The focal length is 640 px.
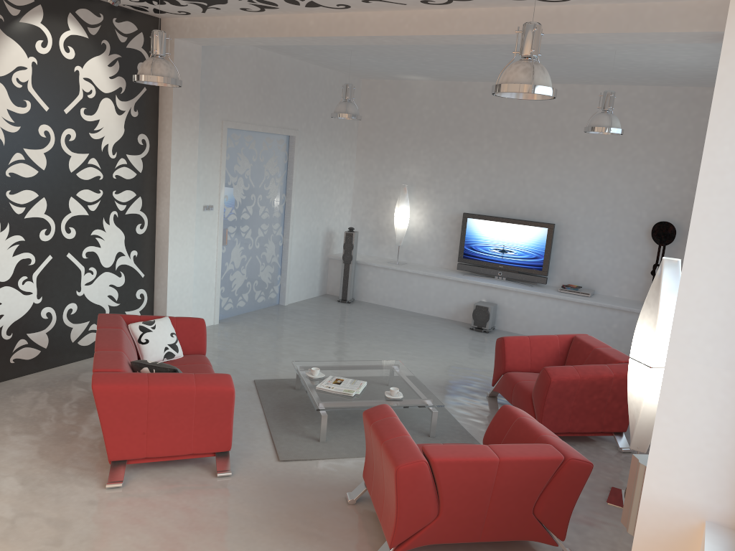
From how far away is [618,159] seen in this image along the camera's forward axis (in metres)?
8.66

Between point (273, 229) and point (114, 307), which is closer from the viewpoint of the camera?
point (114, 307)

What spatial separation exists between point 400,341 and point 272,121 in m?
3.38

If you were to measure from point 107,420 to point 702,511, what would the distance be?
3.49 meters

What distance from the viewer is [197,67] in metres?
6.92

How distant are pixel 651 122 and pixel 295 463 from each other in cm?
661

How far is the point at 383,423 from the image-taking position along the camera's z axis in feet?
12.8

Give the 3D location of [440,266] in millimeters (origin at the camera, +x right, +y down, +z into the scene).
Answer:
(1157, -142, 10105)

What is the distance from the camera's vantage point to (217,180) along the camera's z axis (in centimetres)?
776

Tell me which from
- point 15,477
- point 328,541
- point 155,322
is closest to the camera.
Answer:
point 328,541

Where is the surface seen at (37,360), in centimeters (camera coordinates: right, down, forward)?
(-312, 80, 602)

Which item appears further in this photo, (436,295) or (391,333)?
(436,295)

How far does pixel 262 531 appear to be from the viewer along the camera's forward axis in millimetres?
3842

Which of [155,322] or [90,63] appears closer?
[155,322]

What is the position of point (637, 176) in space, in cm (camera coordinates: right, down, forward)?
(363, -133, 857)

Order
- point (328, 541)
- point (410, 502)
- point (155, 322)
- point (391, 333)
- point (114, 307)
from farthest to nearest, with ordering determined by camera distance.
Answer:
point (391, 333) → point (114, 307) → point (155, 322) → point (328, 541) → point (410, 502)

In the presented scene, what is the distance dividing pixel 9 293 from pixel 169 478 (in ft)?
8.44

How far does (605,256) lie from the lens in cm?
889

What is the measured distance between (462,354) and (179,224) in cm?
368

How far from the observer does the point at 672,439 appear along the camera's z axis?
6.92 feet

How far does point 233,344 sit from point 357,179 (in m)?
4.27

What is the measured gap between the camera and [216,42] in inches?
261

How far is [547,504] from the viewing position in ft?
11.9
